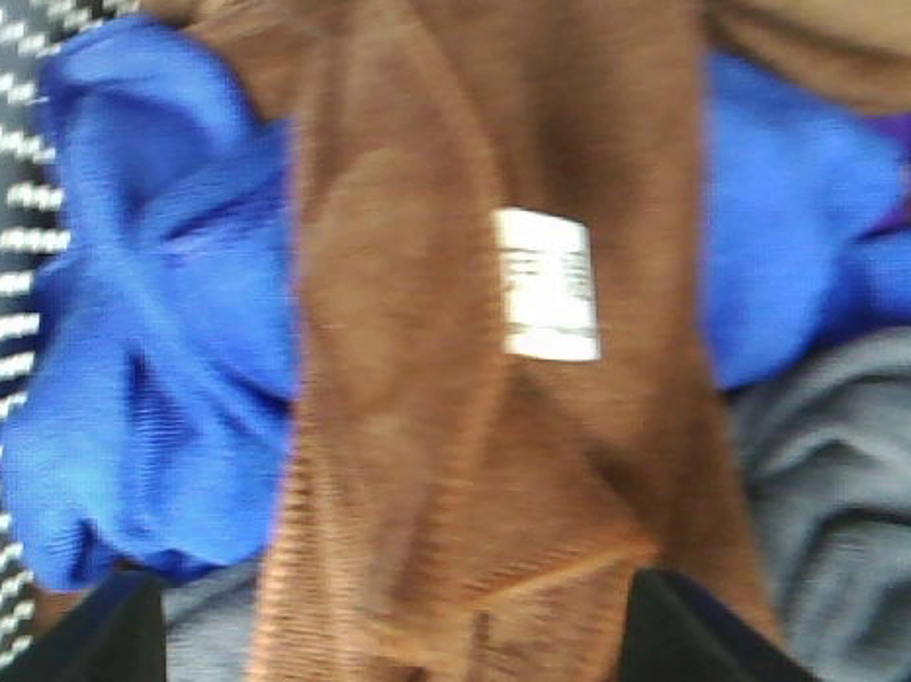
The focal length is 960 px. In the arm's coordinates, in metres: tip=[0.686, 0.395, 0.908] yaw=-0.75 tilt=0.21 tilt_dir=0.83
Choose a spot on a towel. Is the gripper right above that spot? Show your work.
Towel: at (433, 471)
Spot straight below the gripper: (387, 565)
Offset right in the picture ≈ 0.007 m
Offset up in the picture ≈ 0.013 m
Picture right, in the arm's axes = (cos(yaw), sin(yaw)) = (cos(-0.75), sin(-0.75)) = (0.732, -0.682)
Picture up, in the arm's axes = (-sin(yaw), cos(yaw)) = (0.682, 0.732)
Move = offset right * picture right + offset up * picture up = 0.007 * (0.732, -0.682) + 0.013 * (0.682, 0.732) = (0.014, 0.005) m
Goal = tip + move = (0.686, 0.395) + (0.014, 0.005) = (0.700, 0.400) m
Length of the move = sqrt(0.014^2 + 0.005^2) = 0.015 m
Lined up (within 0.02 m)? 0.015 < 0.02, so yes
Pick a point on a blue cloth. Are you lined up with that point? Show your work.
Blue cloth: at (151, 395)
Spot straight below the gripper: (387, 565)
Offset right in the picture ≈ -0.053 m
Offset up in the picture ≈ 0.014 m
Picture right, in the arm's axes = (cos(yaw), sin(yaw)) = (cos(-0.75), sin(-0.75)) = (0.732, -0.682)
Picture up, in the arm's axes = (-sin(yaw), cos(yaw)) = (0.682, 0.732)
Move = offset right * picture right + offset up * picture up = -0.053 * (0.732, -0.682) + 0.014 * (0.682, 0.732) = (-0.029, 0.046) m
Goal = tip + move = (0.686, 0.395) + (-0.029, 0.046) = (0.657, 0.441) m
Length of the move = sqrt((-0.029)^2 + 0.046^2) = 0.054 m
Lined up (within 0.02 m)? 0.054 >= 0.02, so no
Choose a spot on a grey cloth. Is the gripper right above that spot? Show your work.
Grey cloth: at (884, 493)
Spot straight below the gripper: (387, 565)
Offset right in the picture ≈ 0.117 m
Offset up in the picture ≈ -0.006 m (measured in the arm's xy plane; from this camera angle, the point appears above the landing spot)
Picture right, in the arm's axes = (cos(yaw), sin(yaw)) = (cos(-0.75), sin(-0.75)) = (0.732, -0.682)
Picture up, in the arm's axes = (-sin(yaw), cos(yaw)) = (0.682, 0.732)
Move = offset right * picture right + offset up * picture up = 0.117 * (0.732, -0.682) + (-0.006) * (0.682, 0.732) = (0.082, -0.084) m
Goal = tip + move = (0.686, 0.395) + (0.082, -0.084) = (0.768, 0.311) m
Length of the move = sqrt(0.082^2 + (-0.084)^2) = 0.117 m
Lined up (within 0.02 m)? 0.117 >= 0.02, so no
